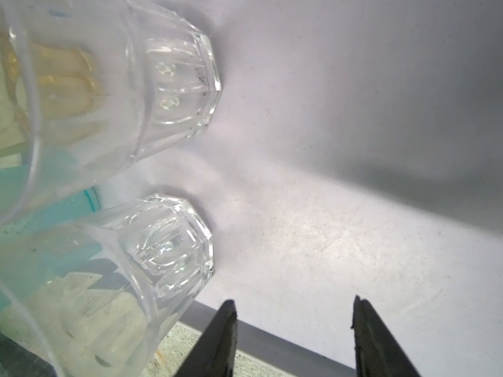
which direction should the robot hand go, and how much, to face the frosted cup at pixel (51, 77) straight on
Use mm.
58 to the left, 73 up
What is the projected distance from the fingertips to the frosted cup at pixel (51, 77) along the approach direction? Use mm. Leave out the unit.
8
